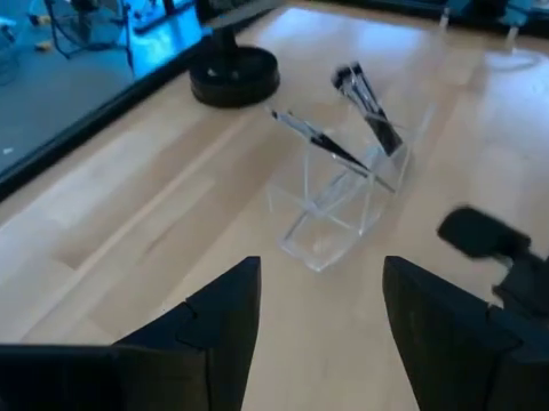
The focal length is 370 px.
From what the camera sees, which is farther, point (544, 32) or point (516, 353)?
point (544, 32)

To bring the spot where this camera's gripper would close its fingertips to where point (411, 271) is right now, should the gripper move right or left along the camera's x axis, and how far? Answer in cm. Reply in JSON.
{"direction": "right", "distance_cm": 2.3}

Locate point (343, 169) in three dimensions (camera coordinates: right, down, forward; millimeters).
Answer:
(76, -40, 407)

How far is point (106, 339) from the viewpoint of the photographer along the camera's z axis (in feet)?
0.963

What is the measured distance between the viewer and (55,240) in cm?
36.7

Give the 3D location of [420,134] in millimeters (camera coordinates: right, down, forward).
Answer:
(174, -85, 441)

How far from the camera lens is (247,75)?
503mm

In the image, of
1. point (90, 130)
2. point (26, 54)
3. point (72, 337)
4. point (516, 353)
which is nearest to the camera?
point (516, 353)

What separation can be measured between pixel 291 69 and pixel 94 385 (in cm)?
58.2

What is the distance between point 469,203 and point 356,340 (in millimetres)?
188

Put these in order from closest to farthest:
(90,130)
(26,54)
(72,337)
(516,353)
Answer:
(516,353) < (72,337) < (90,130) < (26,54)

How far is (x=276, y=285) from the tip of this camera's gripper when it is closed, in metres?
0.214

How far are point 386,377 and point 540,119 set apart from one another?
388 mm

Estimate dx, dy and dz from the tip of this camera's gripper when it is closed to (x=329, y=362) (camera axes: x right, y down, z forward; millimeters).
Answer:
(30, 96, 161)

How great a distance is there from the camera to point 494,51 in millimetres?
573

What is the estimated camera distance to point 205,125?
485mm

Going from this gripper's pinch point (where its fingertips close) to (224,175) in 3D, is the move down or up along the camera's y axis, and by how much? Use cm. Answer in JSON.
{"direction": "up", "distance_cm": 5.4}

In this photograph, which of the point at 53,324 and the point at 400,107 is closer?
the point at 53,324

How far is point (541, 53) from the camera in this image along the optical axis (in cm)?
56.3

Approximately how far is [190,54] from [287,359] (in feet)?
1.634

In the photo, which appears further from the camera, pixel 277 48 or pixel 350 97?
pixel 277 48

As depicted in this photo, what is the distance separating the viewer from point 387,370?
10.42 inches

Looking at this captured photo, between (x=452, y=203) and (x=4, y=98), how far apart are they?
111.59 inches

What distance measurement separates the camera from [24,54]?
9.110 ft

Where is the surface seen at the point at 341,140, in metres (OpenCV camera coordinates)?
(0.080, -0.077, 0.444)

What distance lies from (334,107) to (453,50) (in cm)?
25.2

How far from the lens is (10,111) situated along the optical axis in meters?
2.255
